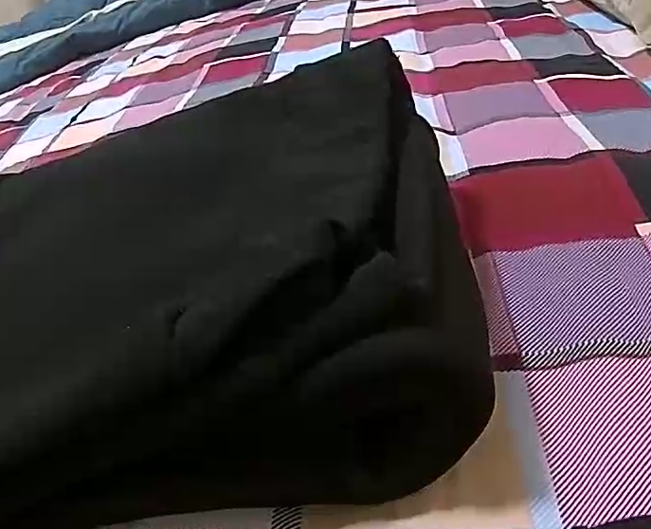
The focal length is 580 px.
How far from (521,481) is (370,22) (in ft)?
1.758

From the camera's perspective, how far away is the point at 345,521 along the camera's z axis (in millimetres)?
141

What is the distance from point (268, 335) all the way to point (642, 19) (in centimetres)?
40.1

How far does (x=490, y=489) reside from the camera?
13.9 cm

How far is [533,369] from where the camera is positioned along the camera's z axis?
0.168 meters

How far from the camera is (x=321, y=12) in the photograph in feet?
2.139

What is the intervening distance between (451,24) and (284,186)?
1.344 ft

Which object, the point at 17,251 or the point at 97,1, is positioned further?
the point at 97,1

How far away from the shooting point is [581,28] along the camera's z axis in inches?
17.19

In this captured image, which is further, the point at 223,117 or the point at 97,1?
the point at 97,1

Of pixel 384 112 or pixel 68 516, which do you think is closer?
pixel 68 516

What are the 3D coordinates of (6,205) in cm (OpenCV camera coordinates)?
(-14.6, -3.3, 24.2)

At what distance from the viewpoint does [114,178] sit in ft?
0.724

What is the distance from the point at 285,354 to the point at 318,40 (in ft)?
1.628

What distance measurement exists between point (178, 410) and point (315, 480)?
0.039m

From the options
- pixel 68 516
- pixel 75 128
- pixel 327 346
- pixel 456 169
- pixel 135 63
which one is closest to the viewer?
pixel 327 346

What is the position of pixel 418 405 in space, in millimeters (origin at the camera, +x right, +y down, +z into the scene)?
(21, 31, 126)

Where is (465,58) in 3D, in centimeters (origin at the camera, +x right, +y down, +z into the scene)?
(10.5, -16.2, 42.5)

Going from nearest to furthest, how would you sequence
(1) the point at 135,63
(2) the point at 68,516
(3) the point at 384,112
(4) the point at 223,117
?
(2) the point at 68,516, (3) the point at 384,112, (4) the point at 223,117, (1) the point at 135,63

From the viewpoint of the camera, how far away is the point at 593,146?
267mm

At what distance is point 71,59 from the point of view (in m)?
0.831

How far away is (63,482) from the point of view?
134mm
